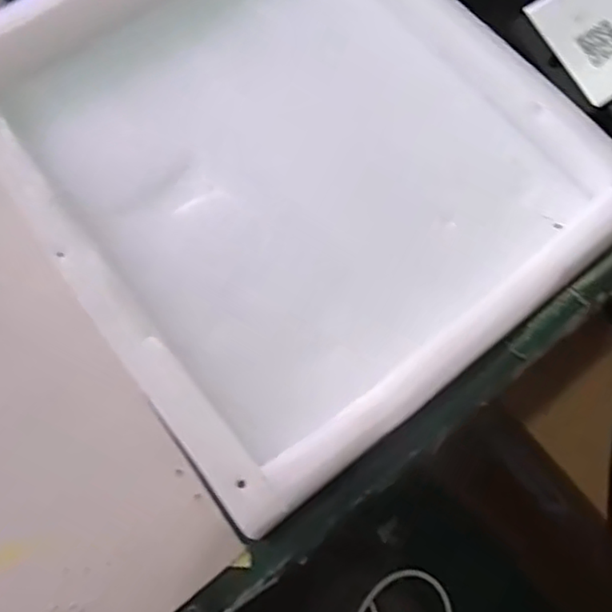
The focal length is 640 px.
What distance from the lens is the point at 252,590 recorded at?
0.333 metres

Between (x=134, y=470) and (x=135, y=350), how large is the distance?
62mm

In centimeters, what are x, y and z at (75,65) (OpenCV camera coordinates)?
(-14.7, -15.6, 40.9)

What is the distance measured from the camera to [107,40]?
1.357ft

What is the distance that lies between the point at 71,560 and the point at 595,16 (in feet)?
1.404

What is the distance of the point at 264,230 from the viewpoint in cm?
37.7

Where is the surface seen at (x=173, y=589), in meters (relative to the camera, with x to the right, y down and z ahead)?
(-0.065, 0.139, 0.339)

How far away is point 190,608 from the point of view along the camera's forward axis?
0.336m

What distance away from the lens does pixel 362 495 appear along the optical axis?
343 mm

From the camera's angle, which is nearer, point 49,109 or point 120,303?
point 120,303

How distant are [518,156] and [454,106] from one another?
50mm

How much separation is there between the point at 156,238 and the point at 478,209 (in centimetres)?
19.0

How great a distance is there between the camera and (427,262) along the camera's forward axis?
37.1cm

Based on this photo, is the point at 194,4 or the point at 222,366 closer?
the point at 222,366

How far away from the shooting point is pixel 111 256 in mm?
364

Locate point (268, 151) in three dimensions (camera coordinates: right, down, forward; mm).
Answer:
(-22, -97, 389)

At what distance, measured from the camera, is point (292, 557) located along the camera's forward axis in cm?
33.8

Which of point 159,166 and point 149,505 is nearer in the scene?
point 149,505

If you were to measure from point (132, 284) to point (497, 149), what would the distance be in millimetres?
226

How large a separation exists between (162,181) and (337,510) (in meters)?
0.213

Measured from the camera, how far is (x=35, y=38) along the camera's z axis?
0.407 meters
